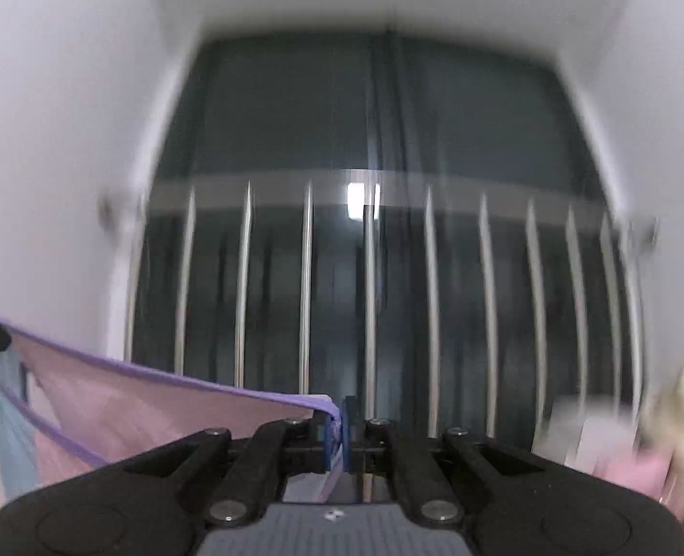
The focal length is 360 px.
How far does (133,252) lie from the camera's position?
2.689 feet

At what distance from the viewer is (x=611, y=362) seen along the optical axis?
0.756 metres

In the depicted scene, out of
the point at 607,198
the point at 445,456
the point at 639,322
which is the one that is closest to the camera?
the point at 445,456

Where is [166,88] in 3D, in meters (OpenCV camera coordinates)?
(-0.574, -0.652, 0.978)

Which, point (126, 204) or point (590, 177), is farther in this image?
point (590, 177)

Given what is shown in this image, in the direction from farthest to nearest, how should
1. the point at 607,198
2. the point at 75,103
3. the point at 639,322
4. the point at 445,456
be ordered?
the point at 607,198 > the point at 639,322 > the point at 75,103 > the point at 445,456

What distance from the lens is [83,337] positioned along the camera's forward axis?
2.239 ft

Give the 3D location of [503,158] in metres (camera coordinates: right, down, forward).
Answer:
(0.477, -0.366, 0.952)

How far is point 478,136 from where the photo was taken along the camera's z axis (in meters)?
0.967

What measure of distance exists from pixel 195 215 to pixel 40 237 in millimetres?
389

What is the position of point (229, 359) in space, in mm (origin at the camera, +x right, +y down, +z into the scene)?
(-246, 175, 744)

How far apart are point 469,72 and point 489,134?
0.923ft

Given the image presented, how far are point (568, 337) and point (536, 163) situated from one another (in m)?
0.537

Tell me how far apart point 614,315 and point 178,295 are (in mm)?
1134

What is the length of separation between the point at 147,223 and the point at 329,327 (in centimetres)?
54.7

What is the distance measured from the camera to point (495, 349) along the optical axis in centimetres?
74.1

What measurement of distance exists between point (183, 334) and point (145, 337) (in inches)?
4.84

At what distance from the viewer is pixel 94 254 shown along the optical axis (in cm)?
73.8

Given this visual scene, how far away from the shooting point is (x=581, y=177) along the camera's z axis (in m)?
0.957

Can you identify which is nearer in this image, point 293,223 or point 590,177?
point 293,223

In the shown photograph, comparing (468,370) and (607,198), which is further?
(607,198)

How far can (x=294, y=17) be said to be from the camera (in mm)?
1079

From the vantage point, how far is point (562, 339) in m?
0.768
